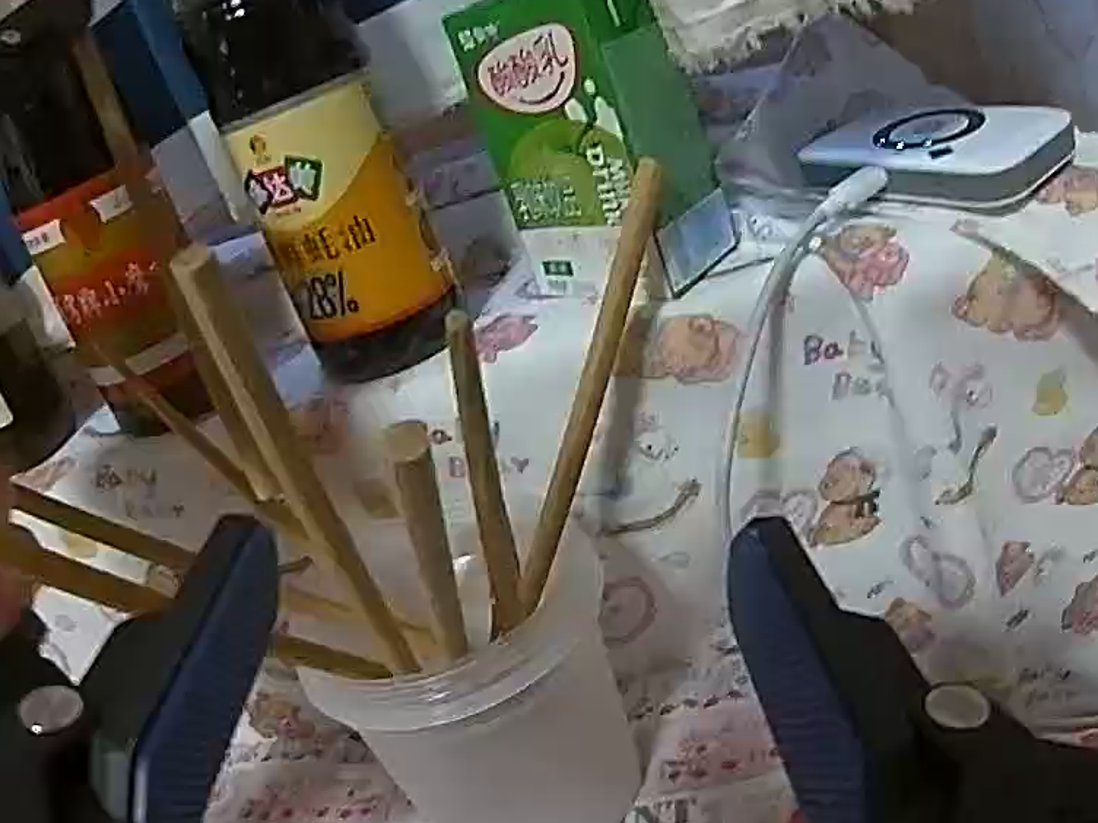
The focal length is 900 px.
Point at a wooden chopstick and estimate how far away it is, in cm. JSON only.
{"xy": [637, 226], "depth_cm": 26.2}
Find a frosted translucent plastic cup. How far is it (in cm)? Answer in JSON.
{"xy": [514, 753], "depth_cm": 23.1}
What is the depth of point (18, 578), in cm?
16.8
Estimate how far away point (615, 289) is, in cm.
26.2
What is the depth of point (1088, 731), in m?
0.211
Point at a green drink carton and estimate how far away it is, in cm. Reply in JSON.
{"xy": [571, 75], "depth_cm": 26.8}
